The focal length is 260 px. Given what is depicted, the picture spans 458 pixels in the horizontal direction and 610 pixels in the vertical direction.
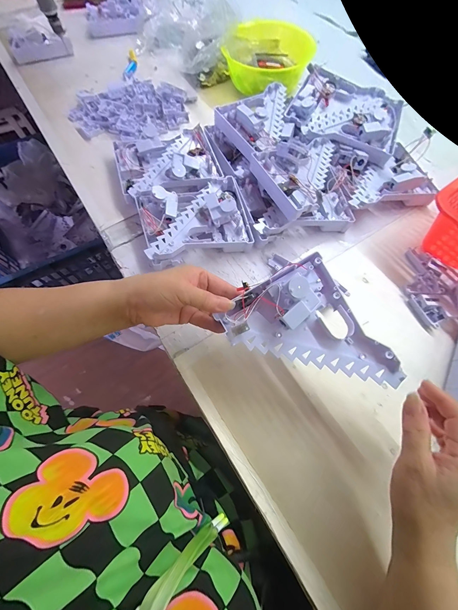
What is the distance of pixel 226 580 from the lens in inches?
8.56

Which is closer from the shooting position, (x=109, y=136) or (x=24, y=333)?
(x=24, y=333)

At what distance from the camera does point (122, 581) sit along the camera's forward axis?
17.4cm

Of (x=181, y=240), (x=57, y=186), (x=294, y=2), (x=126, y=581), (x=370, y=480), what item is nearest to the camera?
(x=126, y=581)

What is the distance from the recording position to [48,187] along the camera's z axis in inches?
42.00

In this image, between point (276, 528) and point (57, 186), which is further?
point (57, 186)

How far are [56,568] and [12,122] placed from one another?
6.273 ft

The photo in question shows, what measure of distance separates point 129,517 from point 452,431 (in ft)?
0.894

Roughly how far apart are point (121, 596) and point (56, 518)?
0.066m

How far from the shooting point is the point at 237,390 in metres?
0.328

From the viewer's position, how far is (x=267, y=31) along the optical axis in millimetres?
556

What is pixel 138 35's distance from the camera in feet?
2.137

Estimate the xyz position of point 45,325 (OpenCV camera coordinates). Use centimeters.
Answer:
(-18.4, 2.0, 26.0)

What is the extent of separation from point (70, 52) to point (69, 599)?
991 millimetres

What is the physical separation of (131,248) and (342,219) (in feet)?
1.130

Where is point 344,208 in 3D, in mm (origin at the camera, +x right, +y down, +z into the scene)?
(186, -156, 419)

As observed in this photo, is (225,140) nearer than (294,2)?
Yes

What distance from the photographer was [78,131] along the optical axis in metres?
0.541

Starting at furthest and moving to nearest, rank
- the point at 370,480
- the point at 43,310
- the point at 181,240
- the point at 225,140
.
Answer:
the point at 225,140 → the point at 181,240 → the point at 370,480 → the point at 43,310

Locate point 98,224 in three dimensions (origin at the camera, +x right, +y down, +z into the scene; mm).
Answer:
(-222, -137, 439)

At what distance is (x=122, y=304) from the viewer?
0.261 meters

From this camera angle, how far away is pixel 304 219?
41.1 cm

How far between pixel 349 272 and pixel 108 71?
0.748m
